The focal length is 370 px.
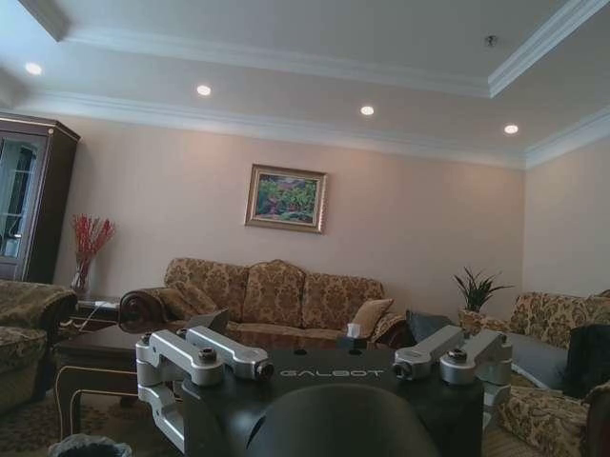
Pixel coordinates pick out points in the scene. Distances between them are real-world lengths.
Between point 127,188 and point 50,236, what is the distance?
2.569 feet

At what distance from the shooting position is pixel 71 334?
2321mm

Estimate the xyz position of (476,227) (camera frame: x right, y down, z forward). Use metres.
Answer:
(1.796, -0.042, 3.774)

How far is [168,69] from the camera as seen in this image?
3022 mm

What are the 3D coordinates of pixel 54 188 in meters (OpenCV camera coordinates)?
(-2.212, -0.382, 3.335)

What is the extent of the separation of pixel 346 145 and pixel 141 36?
203.9 cm

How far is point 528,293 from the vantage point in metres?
2.486

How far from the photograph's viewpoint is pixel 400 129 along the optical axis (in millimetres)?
3696

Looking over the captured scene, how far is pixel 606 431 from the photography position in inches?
46.91

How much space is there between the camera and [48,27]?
8.584 feet

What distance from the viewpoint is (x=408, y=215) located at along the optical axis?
3.746 metres

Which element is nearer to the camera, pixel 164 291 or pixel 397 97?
pixel 164 291

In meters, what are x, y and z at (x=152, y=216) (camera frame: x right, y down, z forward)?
(-1.426, -0.141, 3.589)

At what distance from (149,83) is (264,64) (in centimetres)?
117.8

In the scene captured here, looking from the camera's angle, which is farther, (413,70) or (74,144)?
(74,144)

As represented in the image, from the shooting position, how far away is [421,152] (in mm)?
3837

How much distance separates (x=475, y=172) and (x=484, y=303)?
4.387 ft

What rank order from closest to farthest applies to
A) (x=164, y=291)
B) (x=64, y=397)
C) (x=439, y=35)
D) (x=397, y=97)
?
(x=64, y=397), (x=439, y=35), (x=164, y=291), (x=397, y=97)

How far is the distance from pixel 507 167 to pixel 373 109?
1.672 meters

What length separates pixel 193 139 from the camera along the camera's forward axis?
3.704 meters

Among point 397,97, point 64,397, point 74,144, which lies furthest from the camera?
point 74,144

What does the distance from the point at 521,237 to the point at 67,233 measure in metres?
4.503

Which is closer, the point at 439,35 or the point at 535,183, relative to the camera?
the point at 439,35
